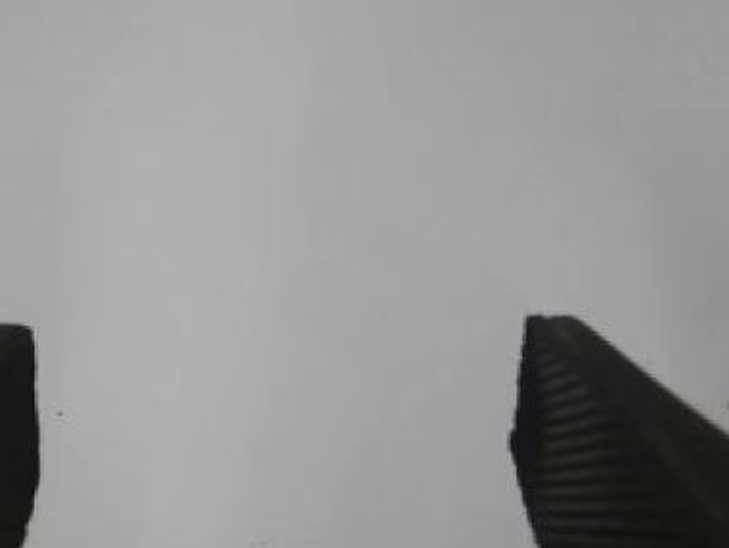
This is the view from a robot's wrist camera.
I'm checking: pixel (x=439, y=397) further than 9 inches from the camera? Yes
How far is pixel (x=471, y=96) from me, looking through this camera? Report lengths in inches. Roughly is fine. 18 inches
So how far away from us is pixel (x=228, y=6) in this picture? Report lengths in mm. 476 millimetres
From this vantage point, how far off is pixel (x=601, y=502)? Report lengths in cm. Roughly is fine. 10 centimetres
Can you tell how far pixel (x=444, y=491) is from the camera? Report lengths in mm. 357 millimetres
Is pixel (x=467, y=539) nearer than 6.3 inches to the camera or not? No
